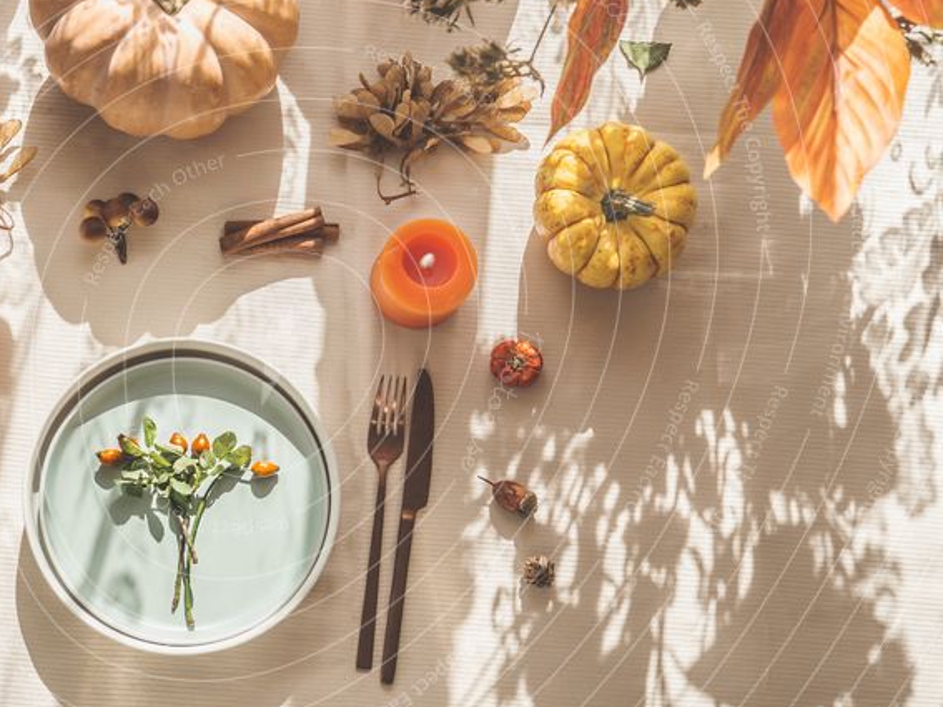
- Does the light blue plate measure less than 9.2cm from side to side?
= No
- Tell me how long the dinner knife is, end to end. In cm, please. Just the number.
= 23
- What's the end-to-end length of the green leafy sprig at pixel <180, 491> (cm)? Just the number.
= 15
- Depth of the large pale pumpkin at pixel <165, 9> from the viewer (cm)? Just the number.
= 125
